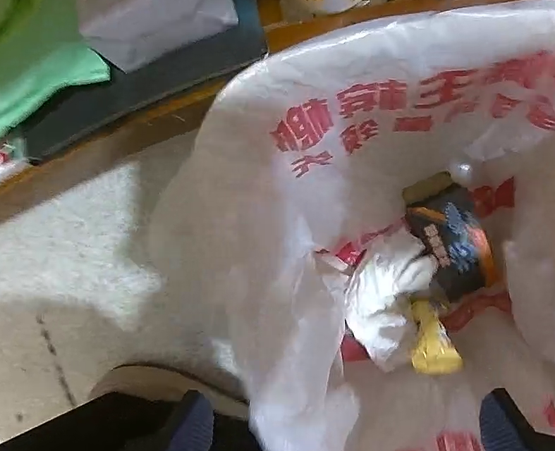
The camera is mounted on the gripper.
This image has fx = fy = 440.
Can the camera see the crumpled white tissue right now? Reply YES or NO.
YES
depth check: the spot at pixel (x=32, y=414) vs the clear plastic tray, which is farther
no clear plastic tray in view
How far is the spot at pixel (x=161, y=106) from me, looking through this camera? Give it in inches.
8.8 inches
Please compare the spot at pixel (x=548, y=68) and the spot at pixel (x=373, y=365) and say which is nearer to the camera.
the spot at pixel (x=548, y=68)
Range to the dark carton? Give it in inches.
13.1 inches
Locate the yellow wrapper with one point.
(x=434, y=349)
